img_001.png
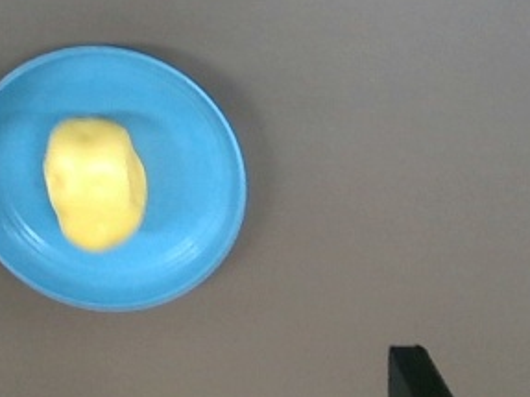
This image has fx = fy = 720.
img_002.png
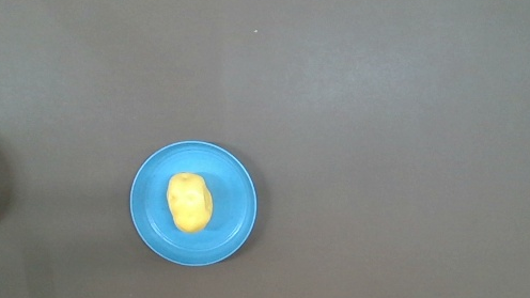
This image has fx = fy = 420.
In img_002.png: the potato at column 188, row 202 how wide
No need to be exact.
64 mm.

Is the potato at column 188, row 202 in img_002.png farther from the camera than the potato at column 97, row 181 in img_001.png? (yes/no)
Yes.

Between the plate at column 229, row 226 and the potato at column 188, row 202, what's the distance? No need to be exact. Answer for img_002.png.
84 mm.

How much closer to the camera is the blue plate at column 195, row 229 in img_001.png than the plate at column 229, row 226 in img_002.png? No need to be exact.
143 mm.

